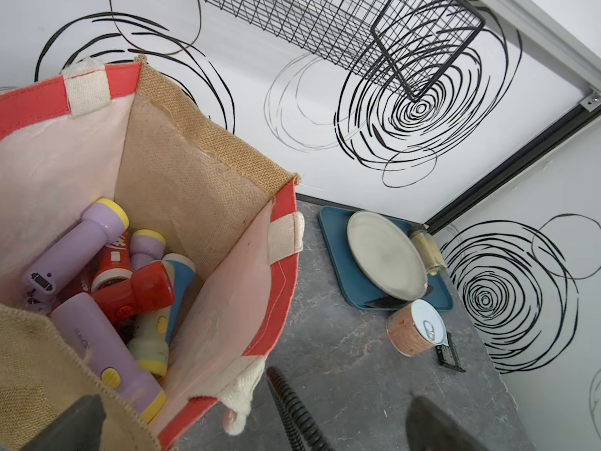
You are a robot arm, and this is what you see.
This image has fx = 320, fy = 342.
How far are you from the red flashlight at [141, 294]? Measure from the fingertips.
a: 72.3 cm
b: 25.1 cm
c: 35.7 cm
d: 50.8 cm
b: 25.1 cm
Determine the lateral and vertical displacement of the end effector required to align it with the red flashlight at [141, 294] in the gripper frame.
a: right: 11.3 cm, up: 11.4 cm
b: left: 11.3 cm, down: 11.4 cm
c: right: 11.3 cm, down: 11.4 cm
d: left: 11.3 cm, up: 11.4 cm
b: left: 11.3 cm, down: 11.4 cm
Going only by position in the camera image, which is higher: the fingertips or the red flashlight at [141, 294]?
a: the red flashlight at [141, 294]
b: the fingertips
a: the red flashlight at [141, 294]
